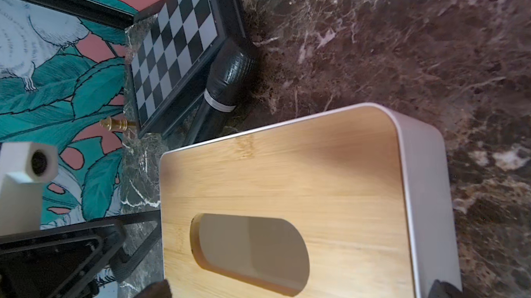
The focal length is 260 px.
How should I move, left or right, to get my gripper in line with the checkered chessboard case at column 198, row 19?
Left.
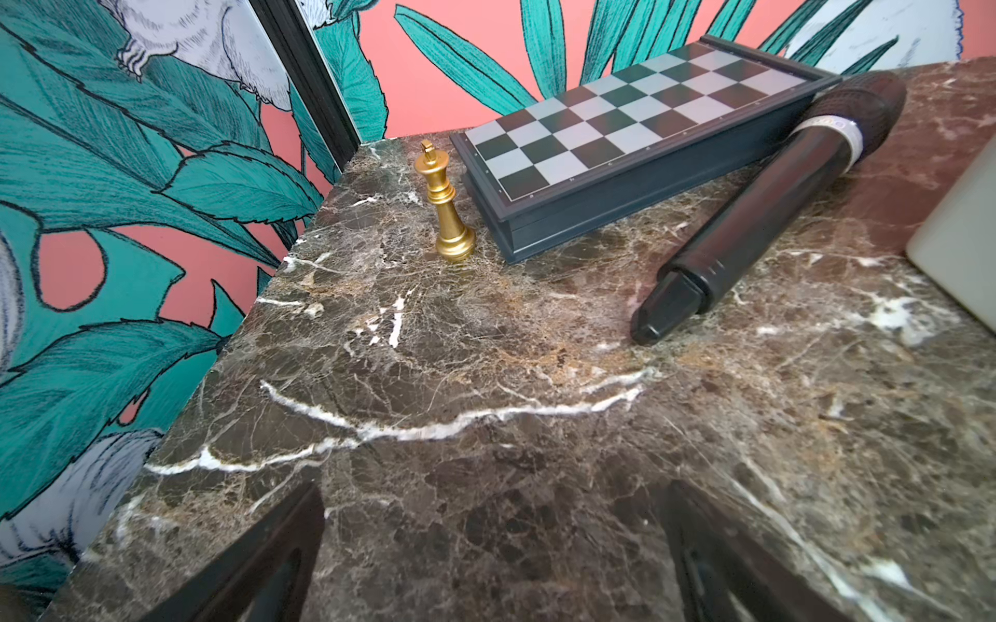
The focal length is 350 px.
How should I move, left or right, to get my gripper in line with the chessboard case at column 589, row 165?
Right.
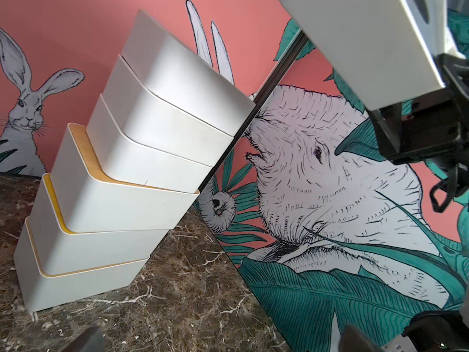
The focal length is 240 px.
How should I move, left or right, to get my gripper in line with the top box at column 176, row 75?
Left.
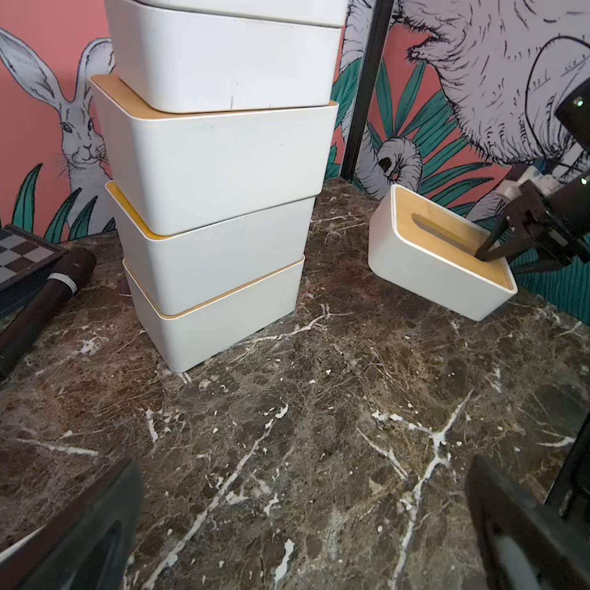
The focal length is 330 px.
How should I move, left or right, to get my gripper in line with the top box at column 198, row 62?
Left.
